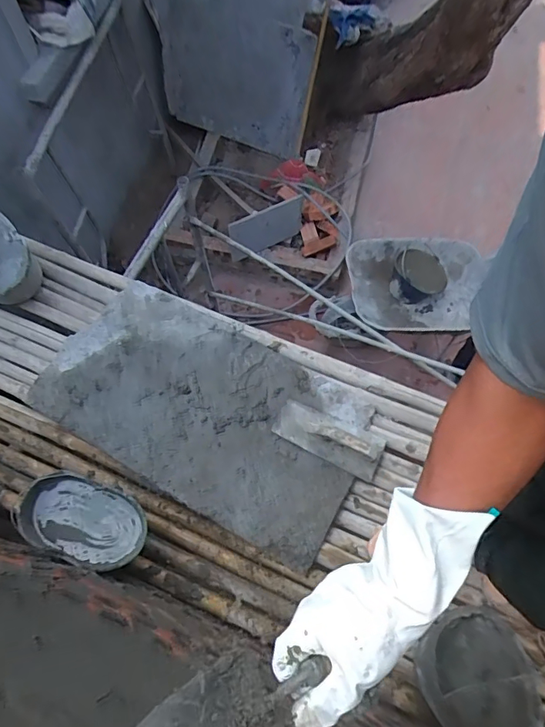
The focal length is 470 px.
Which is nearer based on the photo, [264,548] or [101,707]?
[101,707]

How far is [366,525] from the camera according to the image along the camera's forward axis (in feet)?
4.120

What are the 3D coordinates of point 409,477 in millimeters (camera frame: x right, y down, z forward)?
(378, 315, 1282)

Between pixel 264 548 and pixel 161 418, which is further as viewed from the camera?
pixel 161 418

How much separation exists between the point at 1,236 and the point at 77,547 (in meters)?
1.034

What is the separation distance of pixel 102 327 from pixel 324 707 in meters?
1.286

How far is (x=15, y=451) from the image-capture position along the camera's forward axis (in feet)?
4.311

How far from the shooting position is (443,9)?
6.704 feet

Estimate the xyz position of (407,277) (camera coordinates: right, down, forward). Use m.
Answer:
(0.659, -0.419, 2.273)

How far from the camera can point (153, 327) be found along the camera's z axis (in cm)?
145.4

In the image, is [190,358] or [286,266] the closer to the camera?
[190,358]

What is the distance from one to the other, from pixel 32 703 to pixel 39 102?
255.3 cm

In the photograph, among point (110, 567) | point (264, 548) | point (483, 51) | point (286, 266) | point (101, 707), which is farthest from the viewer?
point (286, 266)

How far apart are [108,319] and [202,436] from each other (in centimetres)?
50.8

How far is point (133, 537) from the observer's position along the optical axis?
3.487ft

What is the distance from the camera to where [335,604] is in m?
0.397

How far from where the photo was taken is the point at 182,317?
4.789ft

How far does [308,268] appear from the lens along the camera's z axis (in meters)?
2.827

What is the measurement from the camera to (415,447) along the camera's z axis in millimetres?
1311

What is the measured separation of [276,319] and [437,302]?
0.949m

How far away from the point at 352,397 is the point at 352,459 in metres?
0.183

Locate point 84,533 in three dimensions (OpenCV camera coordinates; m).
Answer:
(-0.434, 0.391, 1.074)

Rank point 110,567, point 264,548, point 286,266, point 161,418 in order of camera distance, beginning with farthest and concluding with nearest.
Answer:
point 286,266 → point 161,418 → point 264,548 → point 110,567
